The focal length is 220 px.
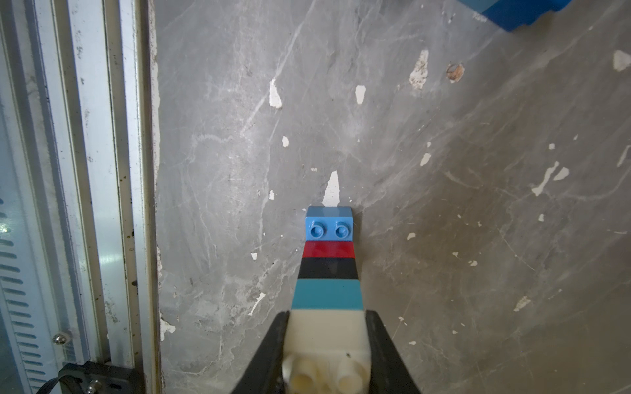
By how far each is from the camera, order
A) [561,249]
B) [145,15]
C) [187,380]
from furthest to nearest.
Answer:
[187,380]
[561,249]
[145,15]

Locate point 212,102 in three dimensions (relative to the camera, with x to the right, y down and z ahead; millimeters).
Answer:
(-69, -56, 140)

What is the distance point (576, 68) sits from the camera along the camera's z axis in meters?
0.129

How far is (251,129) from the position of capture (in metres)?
0.145

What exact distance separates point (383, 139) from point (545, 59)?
0.099 meters

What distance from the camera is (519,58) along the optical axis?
0.421 feet

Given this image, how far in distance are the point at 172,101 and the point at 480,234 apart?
22.7cm

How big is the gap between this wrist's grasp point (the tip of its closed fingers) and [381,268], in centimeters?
9.1

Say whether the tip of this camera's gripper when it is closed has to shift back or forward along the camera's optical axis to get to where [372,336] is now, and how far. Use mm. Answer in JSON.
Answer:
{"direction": "back", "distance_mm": 18}

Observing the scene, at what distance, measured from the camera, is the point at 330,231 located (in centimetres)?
14.1

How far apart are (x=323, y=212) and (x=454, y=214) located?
0.093 m

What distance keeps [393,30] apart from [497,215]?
0.135 m

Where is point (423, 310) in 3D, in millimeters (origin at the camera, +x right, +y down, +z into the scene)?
(84, 88, 185)

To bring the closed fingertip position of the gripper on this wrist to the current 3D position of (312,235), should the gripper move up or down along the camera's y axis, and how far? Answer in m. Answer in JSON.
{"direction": "up", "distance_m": 0.029}

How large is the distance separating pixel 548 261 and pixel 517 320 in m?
0.055

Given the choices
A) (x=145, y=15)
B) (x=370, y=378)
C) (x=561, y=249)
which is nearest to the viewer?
(x=370, y=378)

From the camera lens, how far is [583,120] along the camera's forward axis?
0.452 feet

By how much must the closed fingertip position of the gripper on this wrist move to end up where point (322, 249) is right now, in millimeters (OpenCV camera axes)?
(0, -22, 36)

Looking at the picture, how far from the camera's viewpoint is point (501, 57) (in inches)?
5.07

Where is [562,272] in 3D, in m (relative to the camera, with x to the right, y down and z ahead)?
(0.185, 0.053, 0.171)

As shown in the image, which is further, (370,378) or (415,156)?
(415,156)

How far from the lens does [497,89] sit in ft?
0.438

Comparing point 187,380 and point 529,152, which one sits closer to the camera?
point 529,152

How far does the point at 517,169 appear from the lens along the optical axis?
14.8 cm

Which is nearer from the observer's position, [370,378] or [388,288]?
[370,378]

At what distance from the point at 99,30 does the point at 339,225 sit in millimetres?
176

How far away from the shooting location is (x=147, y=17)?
0.128m
